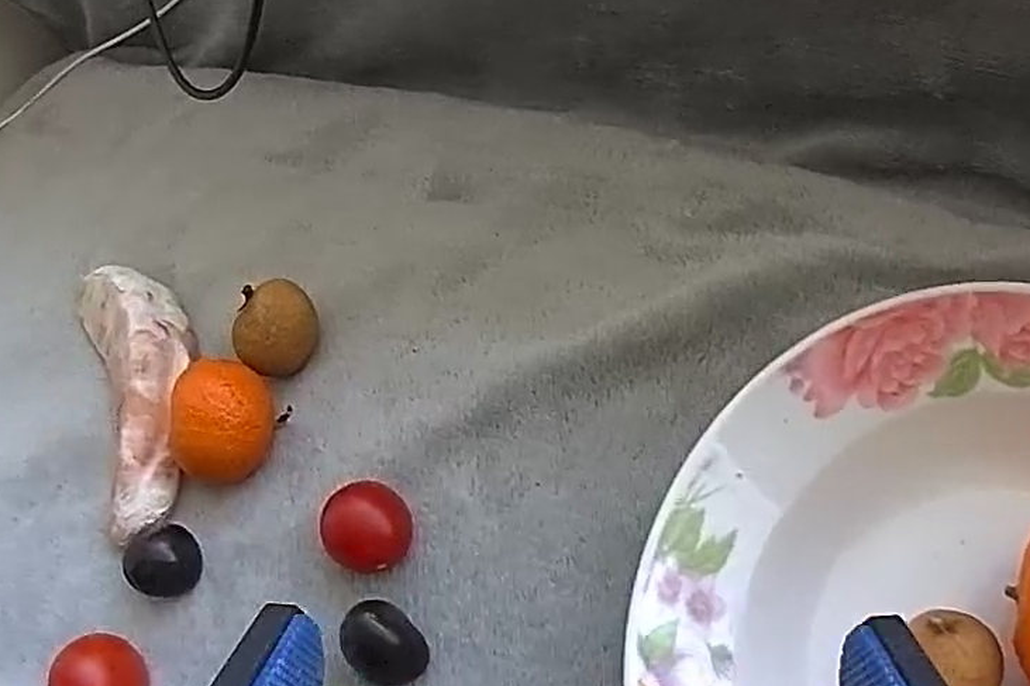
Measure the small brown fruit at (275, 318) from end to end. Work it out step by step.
Real span: about 3.0 cm
Endpoints: (275, 279), (275, 376)
Span in pixels = 376 - 279 = 97 px
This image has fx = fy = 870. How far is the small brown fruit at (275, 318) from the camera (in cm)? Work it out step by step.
Distance = focal length * real span / span in pixels = 870 * 3.0 / 97 = 26.9 cm
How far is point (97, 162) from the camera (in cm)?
33.3
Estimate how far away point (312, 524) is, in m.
0.242
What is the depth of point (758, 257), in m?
0.243
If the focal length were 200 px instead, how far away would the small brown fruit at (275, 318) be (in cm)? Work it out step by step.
Distance = focal length * real span / span in pixels = 200 * 3.0 / 97 = 6.2 cm
